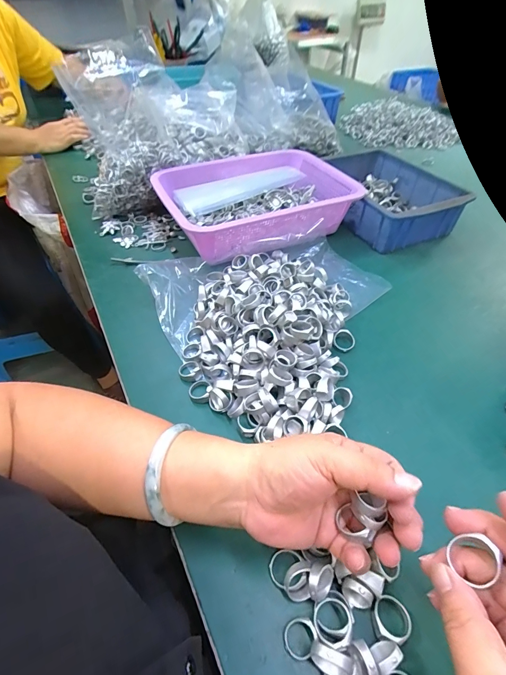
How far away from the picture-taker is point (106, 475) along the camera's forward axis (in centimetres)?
23.2

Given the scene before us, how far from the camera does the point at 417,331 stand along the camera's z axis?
0.43 m

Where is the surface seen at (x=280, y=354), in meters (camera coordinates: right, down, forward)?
(0.029, 0.018, 0.355)

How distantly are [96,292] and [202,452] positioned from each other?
33.5 cm

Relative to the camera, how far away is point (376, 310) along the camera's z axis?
1.490 feet

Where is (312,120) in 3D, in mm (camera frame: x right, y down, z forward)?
(143, -519, 804)

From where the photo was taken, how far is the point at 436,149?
86.3cm

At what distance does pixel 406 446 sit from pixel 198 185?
0.52 metres

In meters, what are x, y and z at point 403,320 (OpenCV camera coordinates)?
(0.198, -0.022, 0.443)

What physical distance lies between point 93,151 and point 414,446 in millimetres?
922

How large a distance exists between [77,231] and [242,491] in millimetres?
568

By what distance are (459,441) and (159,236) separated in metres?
0.51

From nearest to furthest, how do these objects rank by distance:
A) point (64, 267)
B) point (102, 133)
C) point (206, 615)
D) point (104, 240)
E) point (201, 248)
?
point (206, 615), point (201, 248), point (104, 240), point (102, 133), point (64, 267)

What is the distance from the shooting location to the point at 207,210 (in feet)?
1.90

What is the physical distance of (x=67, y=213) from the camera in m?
0.66

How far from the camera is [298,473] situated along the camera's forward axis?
19.6 cm

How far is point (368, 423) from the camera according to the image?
33.8 centimetres

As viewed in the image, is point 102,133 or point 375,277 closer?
point 375,277

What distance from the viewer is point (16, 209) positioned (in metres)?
0.83

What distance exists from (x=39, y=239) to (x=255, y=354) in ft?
2.96

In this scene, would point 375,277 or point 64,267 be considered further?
point 64,267

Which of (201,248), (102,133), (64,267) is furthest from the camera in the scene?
(64,267)

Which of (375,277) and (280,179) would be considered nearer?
(375,277)
